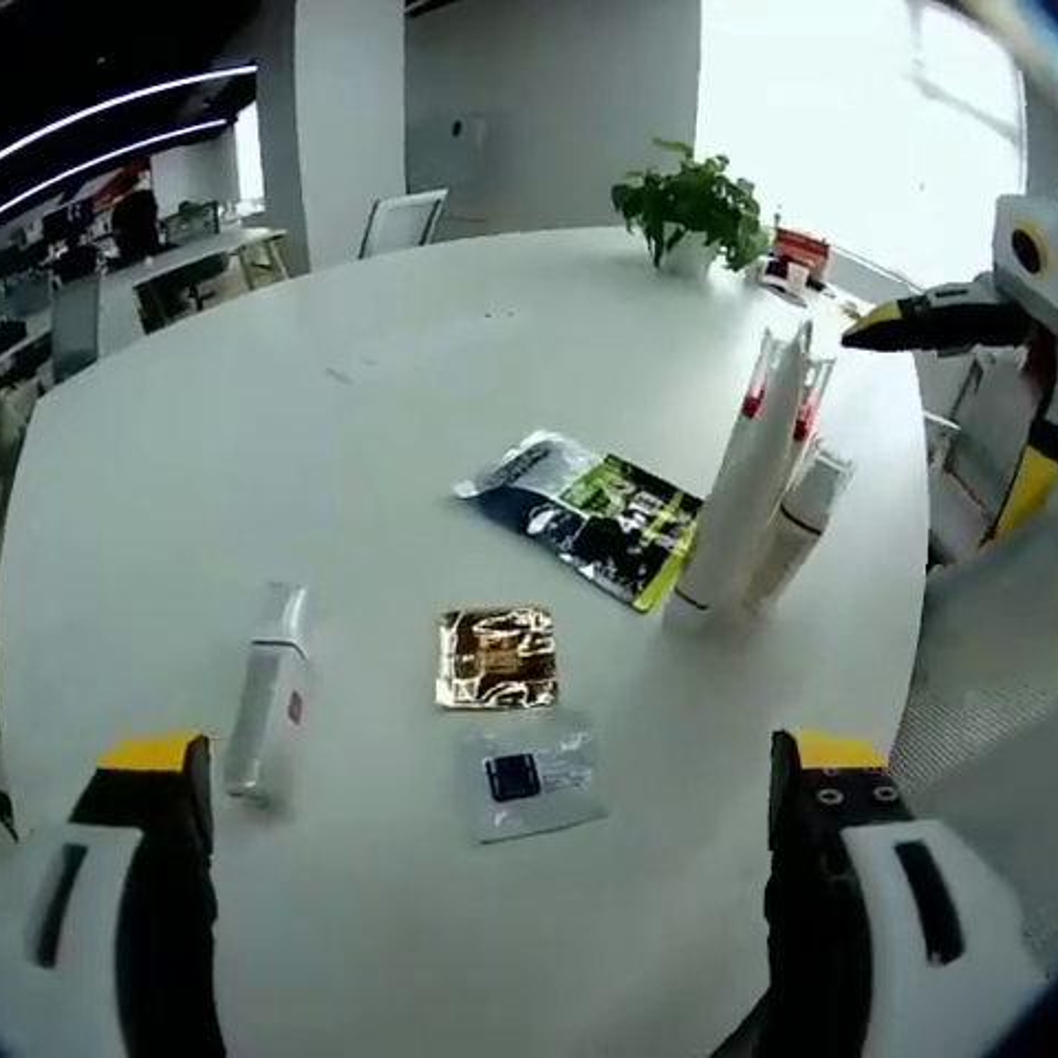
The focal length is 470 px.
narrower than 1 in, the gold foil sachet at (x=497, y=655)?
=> No
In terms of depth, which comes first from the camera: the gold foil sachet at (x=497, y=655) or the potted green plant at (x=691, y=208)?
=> It looks like the gold foil sachet is nearer.
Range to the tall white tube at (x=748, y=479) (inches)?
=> The depth is 6.6 in.
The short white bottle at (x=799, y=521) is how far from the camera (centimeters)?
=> Looks like 20.1 cm.
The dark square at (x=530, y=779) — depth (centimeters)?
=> The camera is 19.5 cm from the dark square at (x=530, y=779).
